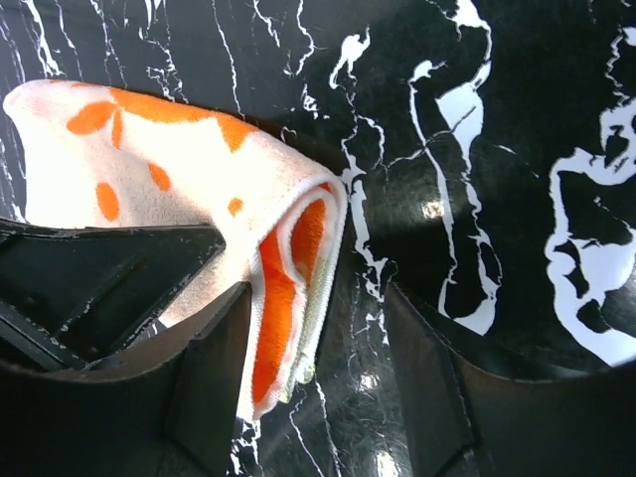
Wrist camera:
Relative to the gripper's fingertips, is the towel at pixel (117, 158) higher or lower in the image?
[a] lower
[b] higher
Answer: b
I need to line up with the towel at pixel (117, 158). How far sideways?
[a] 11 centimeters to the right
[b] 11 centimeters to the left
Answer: b
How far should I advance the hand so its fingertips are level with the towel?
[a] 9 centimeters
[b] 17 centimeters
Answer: a
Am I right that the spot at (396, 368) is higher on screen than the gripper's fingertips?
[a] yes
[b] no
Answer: b
